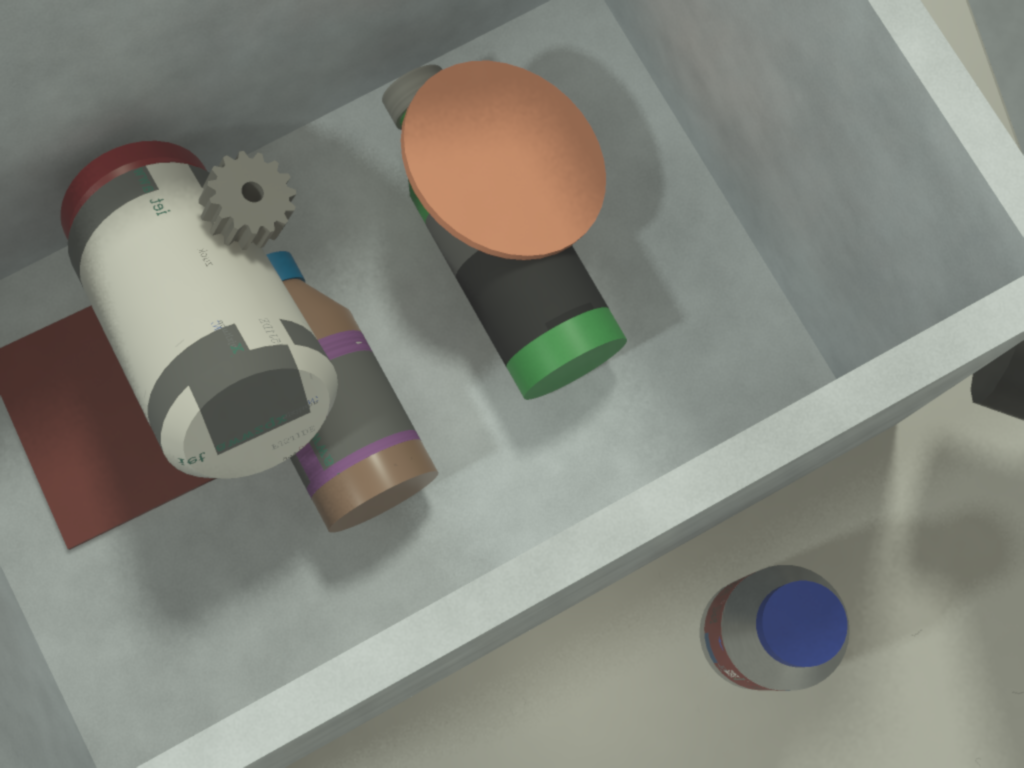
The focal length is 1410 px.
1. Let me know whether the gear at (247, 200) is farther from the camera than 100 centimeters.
no
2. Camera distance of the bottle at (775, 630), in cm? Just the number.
49.5
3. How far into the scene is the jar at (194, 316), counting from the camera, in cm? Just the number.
49.7
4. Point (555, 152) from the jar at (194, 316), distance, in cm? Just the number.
17.7
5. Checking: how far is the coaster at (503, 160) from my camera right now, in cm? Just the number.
58.0
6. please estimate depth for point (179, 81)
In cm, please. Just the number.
54.6
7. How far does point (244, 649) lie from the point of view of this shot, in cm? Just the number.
59.0
